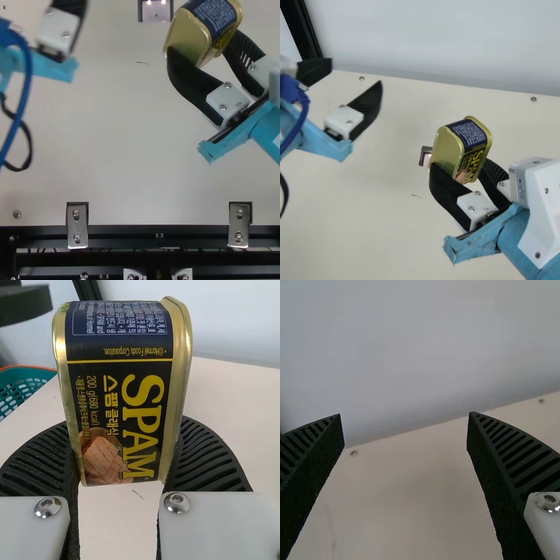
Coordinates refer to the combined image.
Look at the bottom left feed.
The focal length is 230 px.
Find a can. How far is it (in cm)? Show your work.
Location: (121, 391)
Edge pixels: (61, 395), (186, 388)
Apparent size = √((186 − 61)² + (395 − 388)²) = 125 px
True size ≈ 4.6 cm
Depth = focal length × true size / apparent size = 230 × 4.6 / 125 = 8.5 cm
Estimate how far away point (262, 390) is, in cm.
39.1
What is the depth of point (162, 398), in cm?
8.6
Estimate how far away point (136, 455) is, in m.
0.101
